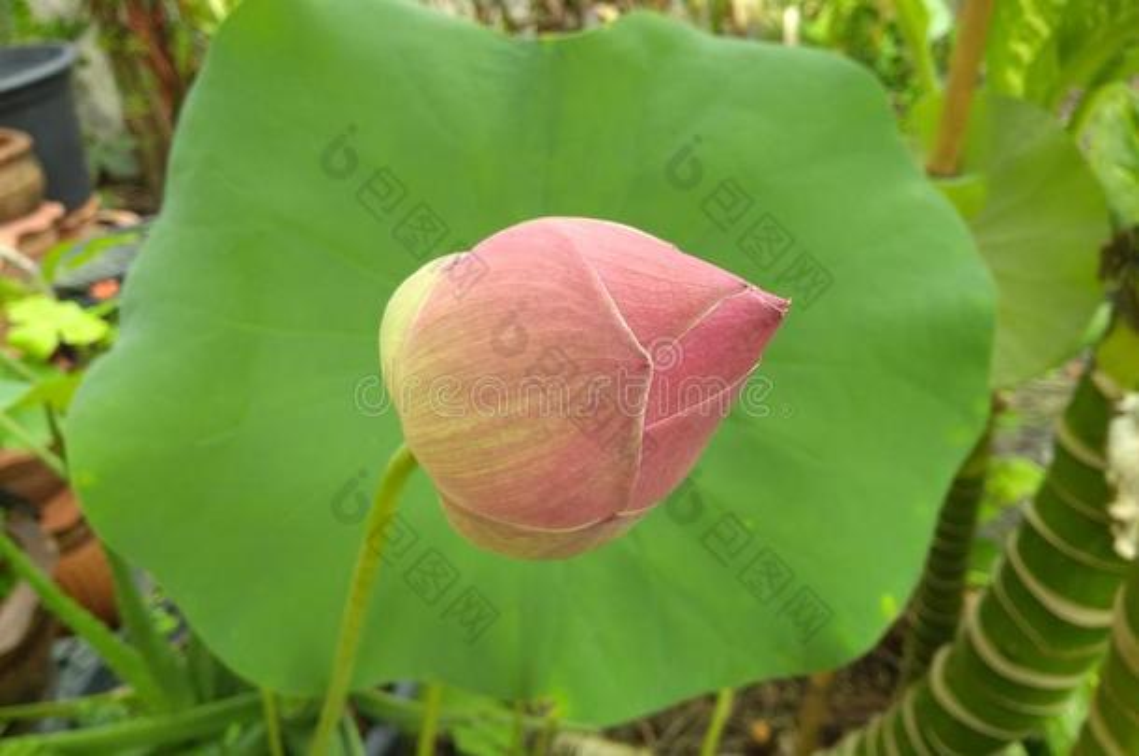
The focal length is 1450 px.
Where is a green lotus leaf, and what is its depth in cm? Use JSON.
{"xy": [1029, 228], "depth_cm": 74.4}
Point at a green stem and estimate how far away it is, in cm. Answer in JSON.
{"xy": [945, 568], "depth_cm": 78.7}
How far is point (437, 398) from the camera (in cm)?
45.6
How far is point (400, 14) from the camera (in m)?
0.638
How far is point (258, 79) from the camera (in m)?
0.621
